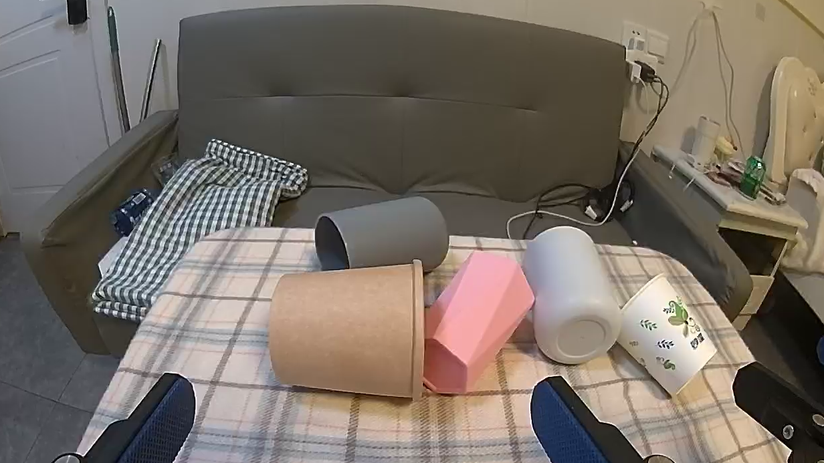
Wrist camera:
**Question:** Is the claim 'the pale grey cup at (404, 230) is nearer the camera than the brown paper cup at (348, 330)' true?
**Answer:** no

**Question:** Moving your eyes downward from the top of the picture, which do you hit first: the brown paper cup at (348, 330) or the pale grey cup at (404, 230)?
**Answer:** the pale grey cup

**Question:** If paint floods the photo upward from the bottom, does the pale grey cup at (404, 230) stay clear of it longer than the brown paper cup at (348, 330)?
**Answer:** yes

